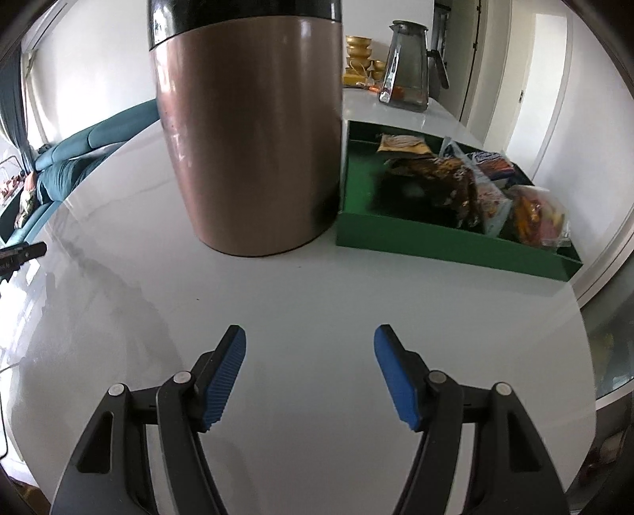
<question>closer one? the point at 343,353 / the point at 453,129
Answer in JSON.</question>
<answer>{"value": "point at 343,353"}</answer>
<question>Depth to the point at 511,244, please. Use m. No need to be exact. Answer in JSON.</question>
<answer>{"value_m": 0.16}</answer>
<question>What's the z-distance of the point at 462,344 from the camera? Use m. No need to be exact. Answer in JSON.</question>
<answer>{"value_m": 0.14}</answer>
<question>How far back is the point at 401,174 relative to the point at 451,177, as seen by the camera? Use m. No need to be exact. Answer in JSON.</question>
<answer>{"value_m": 0.07}</answer>
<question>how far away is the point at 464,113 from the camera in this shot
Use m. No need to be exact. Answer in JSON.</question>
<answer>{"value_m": 1.67}</answer>
